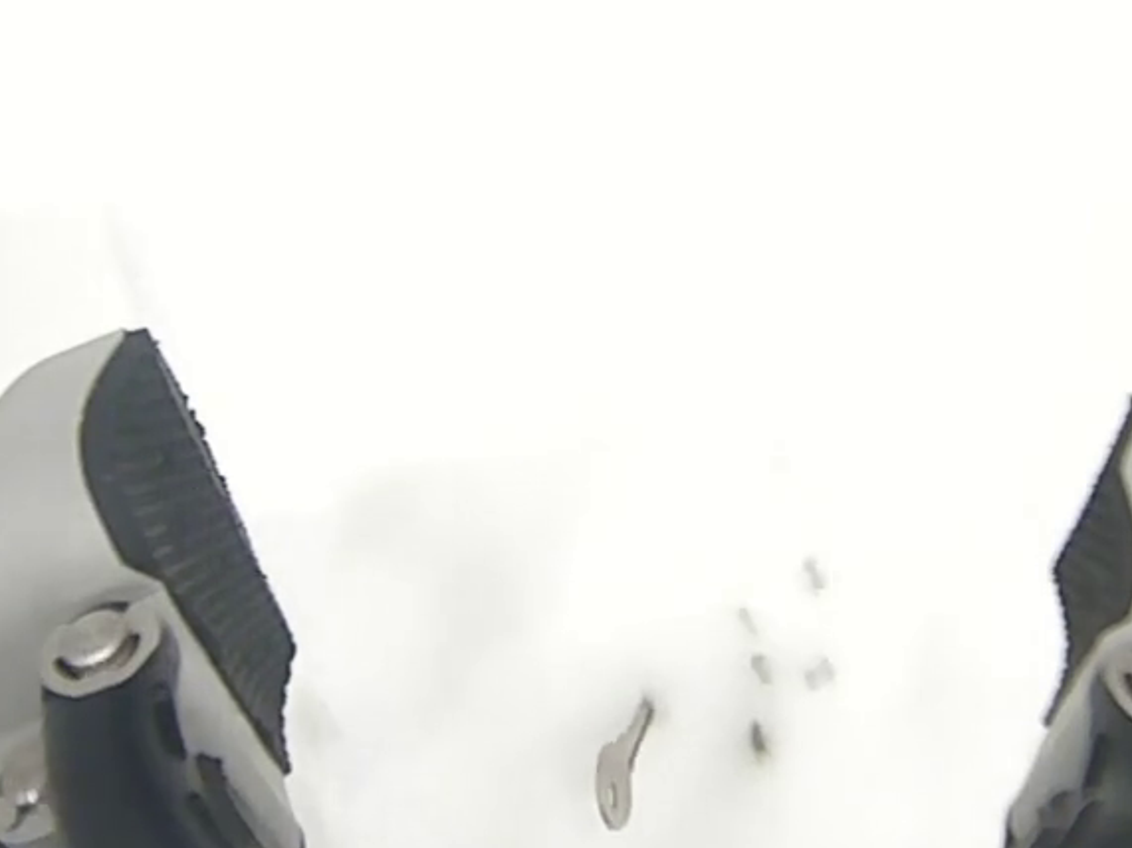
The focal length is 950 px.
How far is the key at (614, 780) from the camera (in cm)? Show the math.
Actual span ≈ 2.7 cm
Opposite edges: (604, 822), (632, 713)
Span in pixels = √((632 - 604)² + (822 - 713)²) = 113 px
Depth = focal length · actual span / span in pixels = 950 · 2.7 / 113 = 22.7 cm
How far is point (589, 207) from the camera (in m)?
0.244
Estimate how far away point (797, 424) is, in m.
0.261
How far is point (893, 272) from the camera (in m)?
0.279
